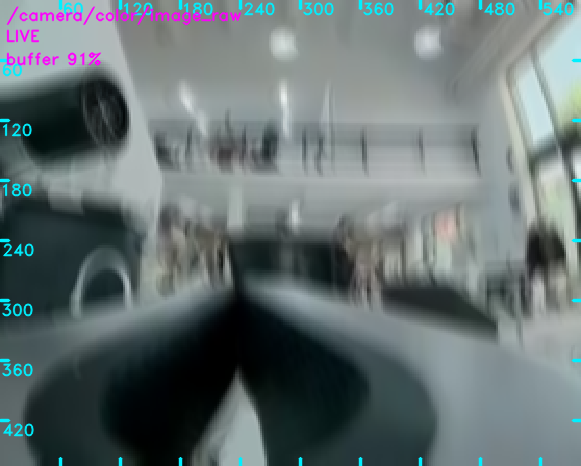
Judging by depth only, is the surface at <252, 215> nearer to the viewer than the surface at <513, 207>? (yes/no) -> no
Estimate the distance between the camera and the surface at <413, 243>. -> approx. 803 cm
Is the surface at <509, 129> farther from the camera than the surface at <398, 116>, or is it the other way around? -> the surface at <398, 116>
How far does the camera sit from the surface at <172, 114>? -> approx. 675 cm
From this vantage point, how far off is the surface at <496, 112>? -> approx. 631 cm
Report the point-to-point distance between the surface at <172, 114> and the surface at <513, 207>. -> approx. 735 cm
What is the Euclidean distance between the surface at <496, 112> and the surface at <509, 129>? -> approx. 59 cm
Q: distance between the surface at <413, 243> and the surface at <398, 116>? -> approx. 297 cm
